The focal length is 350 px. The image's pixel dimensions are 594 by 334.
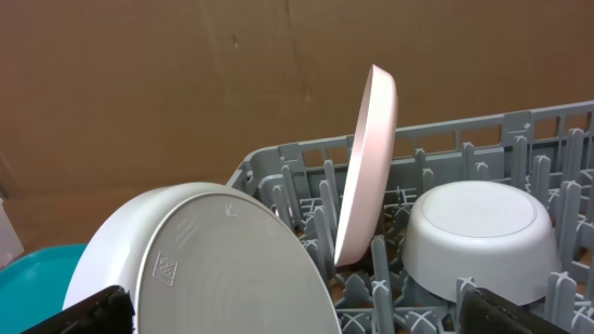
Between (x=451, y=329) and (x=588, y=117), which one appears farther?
(x=588, y=117)

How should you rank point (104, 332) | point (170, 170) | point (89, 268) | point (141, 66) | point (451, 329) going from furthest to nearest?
point (170, 170), point (141, 66), point (451, 329), point (89, 268), point (104, 332)

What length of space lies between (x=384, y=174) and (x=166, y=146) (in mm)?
574

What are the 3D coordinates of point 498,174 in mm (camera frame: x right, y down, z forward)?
(252, 10, 438)

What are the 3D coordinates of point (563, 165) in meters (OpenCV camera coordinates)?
(0.318, -0.001, 0.417)

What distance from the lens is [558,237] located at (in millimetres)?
309

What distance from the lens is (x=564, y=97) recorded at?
510 millimetres

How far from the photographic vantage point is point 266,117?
2.070 feet

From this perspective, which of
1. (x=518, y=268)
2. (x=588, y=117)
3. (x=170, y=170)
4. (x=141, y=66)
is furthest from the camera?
(x=170, y=170)

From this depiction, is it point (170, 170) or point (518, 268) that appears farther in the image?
point (170, 170)

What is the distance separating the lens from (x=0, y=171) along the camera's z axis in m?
0.869

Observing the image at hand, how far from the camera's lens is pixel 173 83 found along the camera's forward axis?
0.647 meters

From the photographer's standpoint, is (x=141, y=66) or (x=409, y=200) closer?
(x=409, y=200)

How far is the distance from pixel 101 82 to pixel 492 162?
0.691 m

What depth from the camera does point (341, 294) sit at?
34.1cm

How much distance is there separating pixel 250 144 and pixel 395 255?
38.0 centimetres

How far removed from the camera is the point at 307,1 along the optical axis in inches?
21.02

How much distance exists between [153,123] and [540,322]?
0.719m

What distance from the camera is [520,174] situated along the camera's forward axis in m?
0.426

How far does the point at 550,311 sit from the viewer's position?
0.215 meters

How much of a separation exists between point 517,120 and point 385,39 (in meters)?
0.221

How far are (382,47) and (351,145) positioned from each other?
182mm

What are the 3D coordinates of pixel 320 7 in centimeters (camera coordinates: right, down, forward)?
(3.6, -24.1, 53.3)
